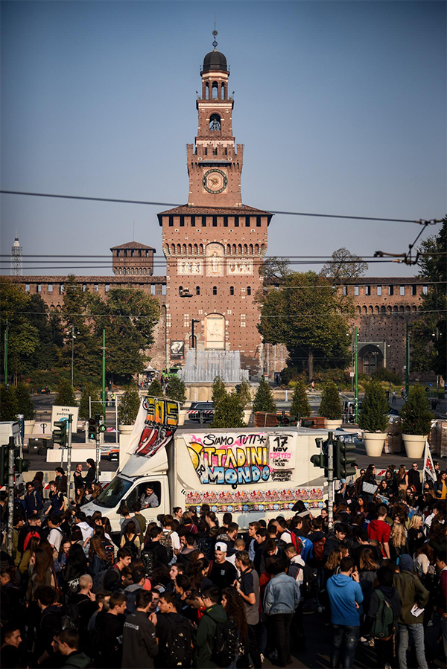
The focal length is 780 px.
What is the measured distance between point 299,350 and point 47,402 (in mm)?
24393

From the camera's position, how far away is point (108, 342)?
68.6m

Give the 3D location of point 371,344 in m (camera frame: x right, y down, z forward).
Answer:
(15.09, 1.06, 79.19)

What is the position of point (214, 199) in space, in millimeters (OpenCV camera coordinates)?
(-848, -13350, 76812)

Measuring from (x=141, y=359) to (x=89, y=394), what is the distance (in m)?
32.0

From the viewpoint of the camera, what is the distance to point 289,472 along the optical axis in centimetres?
1431

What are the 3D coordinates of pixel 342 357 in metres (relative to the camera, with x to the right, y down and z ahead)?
(10.58, 2.06, 69.06)

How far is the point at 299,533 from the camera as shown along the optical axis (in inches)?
415

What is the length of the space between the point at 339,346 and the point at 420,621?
60913 millimetres

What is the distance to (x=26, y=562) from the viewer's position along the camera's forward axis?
951 centimetres

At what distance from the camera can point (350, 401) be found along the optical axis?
51.4 metres

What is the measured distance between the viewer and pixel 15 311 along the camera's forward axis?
220 feet

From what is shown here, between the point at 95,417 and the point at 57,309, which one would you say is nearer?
the point at 95,417

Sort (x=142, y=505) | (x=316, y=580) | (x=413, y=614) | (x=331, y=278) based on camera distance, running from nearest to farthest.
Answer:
(x=413, y=614)
(x=316, y=580)
(x=142, y=505)
(x=331, y=278)

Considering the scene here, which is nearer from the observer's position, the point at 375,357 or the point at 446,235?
the point at 446,235

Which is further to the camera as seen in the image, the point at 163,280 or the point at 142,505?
the point at 163,280

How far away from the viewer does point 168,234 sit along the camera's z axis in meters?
75.8

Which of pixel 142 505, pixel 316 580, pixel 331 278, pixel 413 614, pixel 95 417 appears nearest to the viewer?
pixel 413 614

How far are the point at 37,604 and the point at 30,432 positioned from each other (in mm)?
27820

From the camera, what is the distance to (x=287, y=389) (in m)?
64.9

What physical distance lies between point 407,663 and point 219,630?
2.63m

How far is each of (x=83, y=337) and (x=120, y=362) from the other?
3828 mm

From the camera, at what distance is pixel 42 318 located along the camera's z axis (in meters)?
71.6
